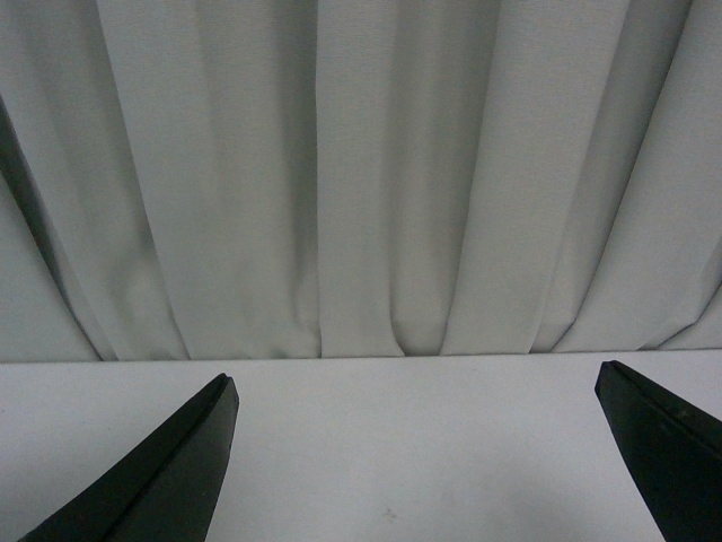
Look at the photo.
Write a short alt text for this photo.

Two dark gripper fingers reach over an empty white surface in front of pale, pleated fabric.

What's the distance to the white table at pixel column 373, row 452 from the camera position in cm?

approx. 38.5 cm

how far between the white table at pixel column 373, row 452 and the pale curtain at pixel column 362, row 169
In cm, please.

approx. 23.6 cm

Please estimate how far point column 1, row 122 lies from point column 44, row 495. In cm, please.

approx. 29.3 cm

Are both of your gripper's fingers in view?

Yes, one on each side.

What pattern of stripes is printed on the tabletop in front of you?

No stripes; it's plain white.

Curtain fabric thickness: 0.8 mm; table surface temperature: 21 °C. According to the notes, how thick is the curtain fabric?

0.8 mm

